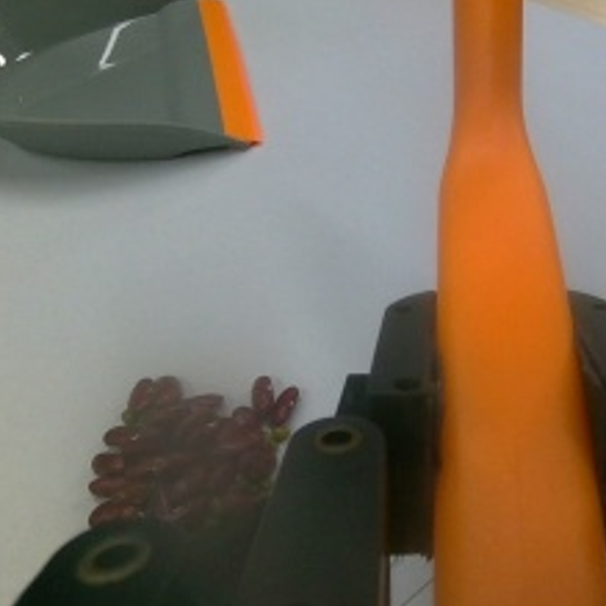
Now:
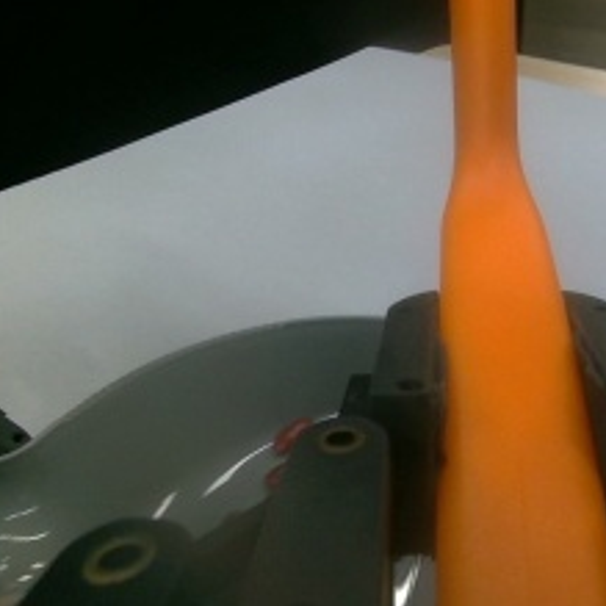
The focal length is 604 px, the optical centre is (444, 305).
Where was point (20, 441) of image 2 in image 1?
moved
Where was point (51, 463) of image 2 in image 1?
moved
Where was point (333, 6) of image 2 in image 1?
out of view
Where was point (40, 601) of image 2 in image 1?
on the gripper
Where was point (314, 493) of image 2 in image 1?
on the gripper
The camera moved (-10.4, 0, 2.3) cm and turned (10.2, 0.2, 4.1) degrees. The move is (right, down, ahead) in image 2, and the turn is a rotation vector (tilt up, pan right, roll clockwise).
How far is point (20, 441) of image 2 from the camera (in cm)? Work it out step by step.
Match in image 1: it moved, so can't triangulate
Depth ≈ 17.2 cm
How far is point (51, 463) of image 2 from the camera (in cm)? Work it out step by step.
Match in image 1: it moved, so can't triangulate
Depth ≈ 16.8 cm
